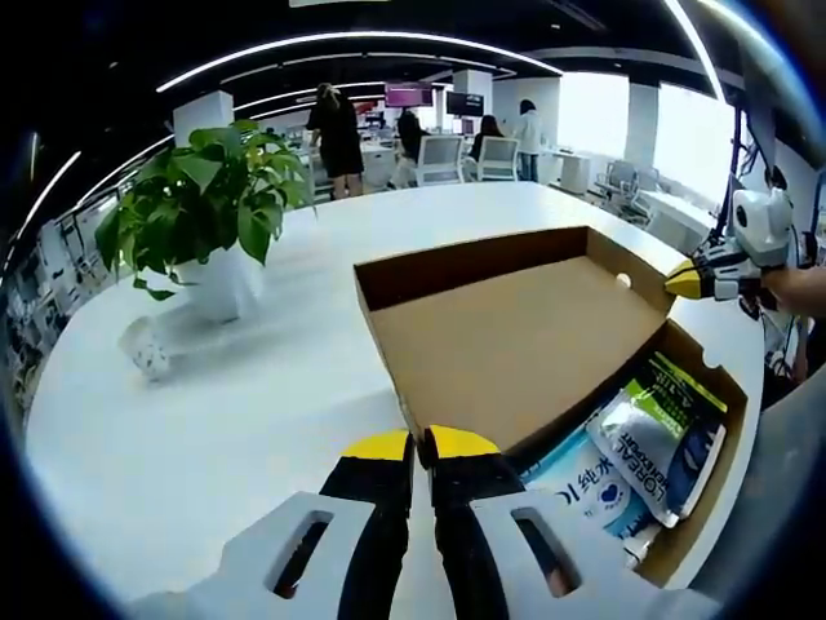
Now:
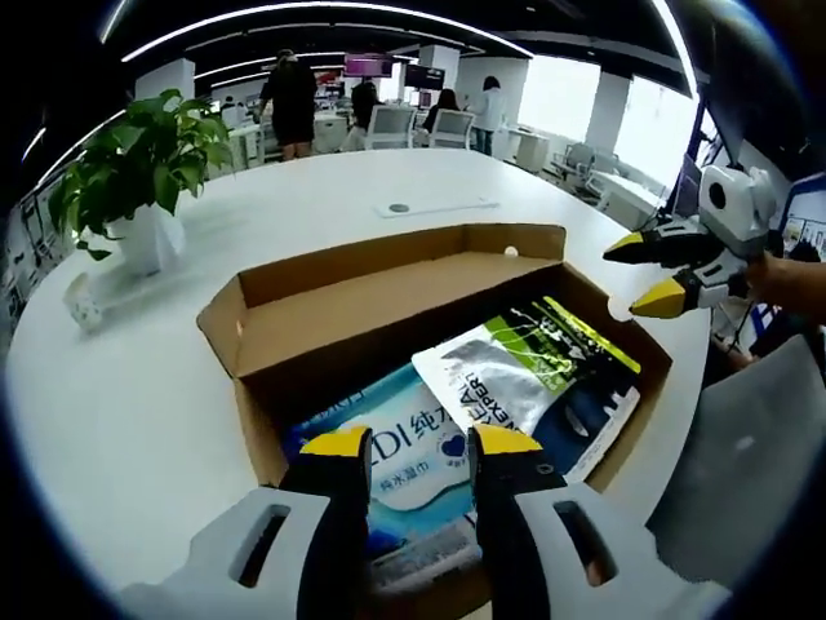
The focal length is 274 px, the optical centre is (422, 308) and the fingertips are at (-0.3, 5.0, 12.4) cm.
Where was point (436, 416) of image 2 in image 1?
[597, 472]
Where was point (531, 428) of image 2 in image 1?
[666, 471]
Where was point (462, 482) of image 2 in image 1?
[612, 521]
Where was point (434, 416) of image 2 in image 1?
[595, 472]
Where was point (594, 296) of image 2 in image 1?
[693, 349]
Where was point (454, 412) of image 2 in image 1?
[620, 468]
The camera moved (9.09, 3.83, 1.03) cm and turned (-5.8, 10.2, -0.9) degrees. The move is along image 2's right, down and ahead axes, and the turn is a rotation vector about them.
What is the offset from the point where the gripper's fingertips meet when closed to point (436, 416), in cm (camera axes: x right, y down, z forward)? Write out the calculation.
In image 1: (597, 472)
Lens distortion: too large to triangulate
Depth by eye ~ 16.9 cm
Right of the camera ~ 1.0 cm
Down from the camera ~ 7.1 cm
From the fingertips = (right, down, depth) - fingertips = (1.0, 7.1, 16.9) - (-0.3, 5.0, 12.4) = (1.3, 2.1, 4.5) cm
Would closing now pinch that exact spot? no
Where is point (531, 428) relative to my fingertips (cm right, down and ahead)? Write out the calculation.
In image 1: (666, 471)
Lens distortion: too large to triangulate
Depth by eye ~ 14.3 cm
Right of the camera ~ 6.5 cm
Down from the camera ~ 7.1 cm
From the fingertips = (right, down, depth) - fingertips = (6.5, 7.1, 14.3) - (-0.3, 5.0, 12.4) = (6.8, 2.1, 1.9) cm
Would closing now pinch that exact spot? no
